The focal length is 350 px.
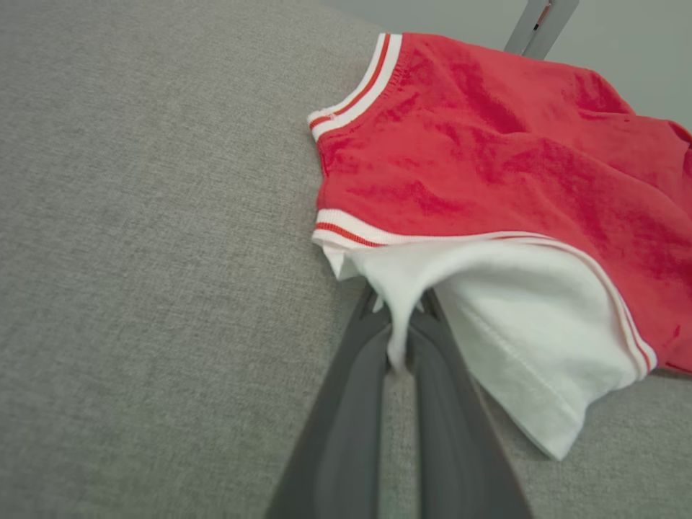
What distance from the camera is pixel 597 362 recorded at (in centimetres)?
11.8

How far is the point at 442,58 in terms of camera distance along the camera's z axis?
0.738ft

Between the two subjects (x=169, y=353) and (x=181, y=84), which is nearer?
(x=169, y=353)

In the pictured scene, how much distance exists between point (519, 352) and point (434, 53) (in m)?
0.204

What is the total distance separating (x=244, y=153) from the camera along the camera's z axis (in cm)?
17.6

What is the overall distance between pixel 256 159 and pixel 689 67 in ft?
2.704

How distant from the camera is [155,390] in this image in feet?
0.382

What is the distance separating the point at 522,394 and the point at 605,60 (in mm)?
731

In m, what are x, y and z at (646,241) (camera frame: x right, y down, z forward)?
(0.172, -0.010, 0.177)

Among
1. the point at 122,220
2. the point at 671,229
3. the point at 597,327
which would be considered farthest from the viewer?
the point at 671,229

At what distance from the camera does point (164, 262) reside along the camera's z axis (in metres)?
0.138

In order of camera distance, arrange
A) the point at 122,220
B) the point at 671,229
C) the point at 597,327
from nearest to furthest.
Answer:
the point at 597,327 < the point at 122,220 < the point at 671,229

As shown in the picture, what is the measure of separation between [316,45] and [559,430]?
284mm

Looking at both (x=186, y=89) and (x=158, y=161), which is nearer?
(x=158, y=161)

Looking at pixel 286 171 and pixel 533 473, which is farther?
pixel 286 171

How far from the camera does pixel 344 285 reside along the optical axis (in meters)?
0.146

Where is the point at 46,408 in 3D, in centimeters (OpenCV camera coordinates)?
(-8.6, 4.3, 10.9)

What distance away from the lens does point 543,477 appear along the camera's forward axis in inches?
4.77

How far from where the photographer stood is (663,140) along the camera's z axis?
225mm

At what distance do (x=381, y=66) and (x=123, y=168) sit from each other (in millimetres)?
157

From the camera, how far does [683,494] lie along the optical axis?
125 millimetres

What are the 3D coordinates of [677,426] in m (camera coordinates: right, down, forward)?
(0.150, 0.077, 0.138)
